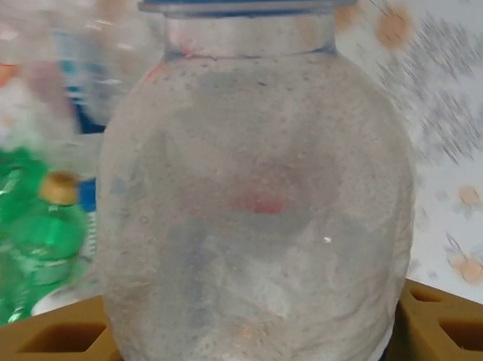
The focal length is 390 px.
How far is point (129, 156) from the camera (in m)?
0.063
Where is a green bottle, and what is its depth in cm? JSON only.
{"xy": [37, 262], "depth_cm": 32.6}
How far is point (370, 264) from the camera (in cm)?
6.3
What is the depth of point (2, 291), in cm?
35.2
